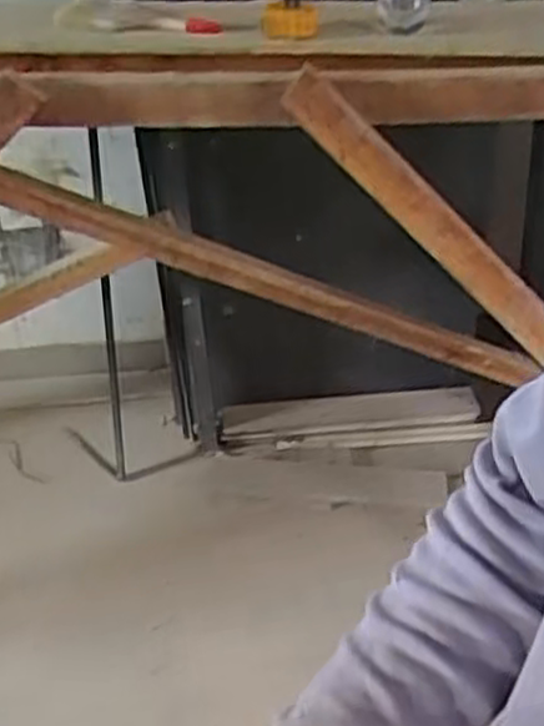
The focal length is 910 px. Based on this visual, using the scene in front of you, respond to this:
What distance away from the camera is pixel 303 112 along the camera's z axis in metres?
1.134

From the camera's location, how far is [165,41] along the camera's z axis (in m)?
1.165

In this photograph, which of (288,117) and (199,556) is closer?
(288,117)

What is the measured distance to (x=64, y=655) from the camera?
159.9cm

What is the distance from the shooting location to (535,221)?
1.644 meters

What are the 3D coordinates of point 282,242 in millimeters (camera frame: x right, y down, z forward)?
(23, -230, 1816)

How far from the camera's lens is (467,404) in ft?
6.807

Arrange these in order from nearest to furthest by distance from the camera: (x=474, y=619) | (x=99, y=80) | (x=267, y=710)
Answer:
(x=474, y=619)
(x=99, y=80)
(x=267, y=710)

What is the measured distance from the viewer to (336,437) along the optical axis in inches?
80.95

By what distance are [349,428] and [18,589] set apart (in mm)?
784

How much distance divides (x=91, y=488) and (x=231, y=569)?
1.183 feet

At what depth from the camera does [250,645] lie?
5.512 ft

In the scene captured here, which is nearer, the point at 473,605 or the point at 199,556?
the point at 473,605

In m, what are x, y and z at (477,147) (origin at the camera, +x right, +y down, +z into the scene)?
(0.331, -0.341, 1.491)

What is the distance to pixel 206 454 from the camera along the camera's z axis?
6.532 feet

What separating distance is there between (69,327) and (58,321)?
0.044 metres

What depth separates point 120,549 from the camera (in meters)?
1.807

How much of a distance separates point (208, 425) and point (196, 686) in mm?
618

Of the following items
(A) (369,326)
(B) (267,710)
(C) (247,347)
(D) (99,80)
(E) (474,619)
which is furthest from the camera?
(C) (247,347)

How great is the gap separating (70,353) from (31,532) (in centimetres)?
49.5

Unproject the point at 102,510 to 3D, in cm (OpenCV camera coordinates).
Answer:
(-34.5, 30.6, 186.9)

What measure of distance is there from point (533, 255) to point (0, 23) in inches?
38.20

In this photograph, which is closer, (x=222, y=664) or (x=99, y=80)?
(x=99, y=80)
